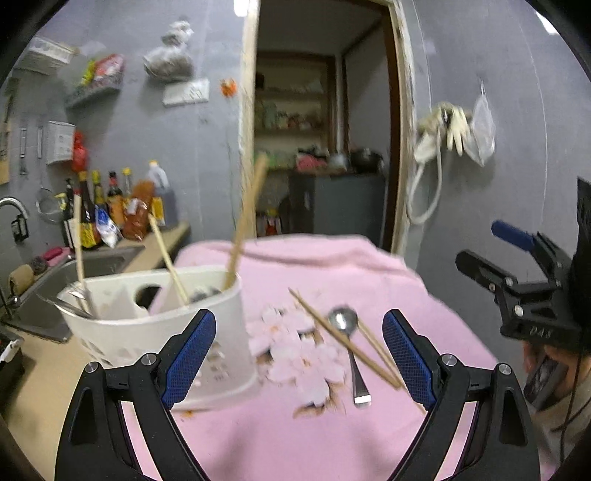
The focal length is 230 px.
Prompt: I want the one farther from the camera, the surface at (x=349, y=392) or the surface at (x=234, y=117).
Response: The surface at (x=234, y=117).

Prompt: How far off is the surface at (x=165, y=283) from whoever took this picture, in inches?
Response: 7.4 inches.

Prompt: The surface at (x=297, y=382) to the surface at (x=165, y=283), how far, in inches?
Response: 6.6 inches.

Prompt: closer to camera: the surface at (x=297, y=382) or the surface at (x=377, y=283)?
Response: The surface at (x=297, y=382).

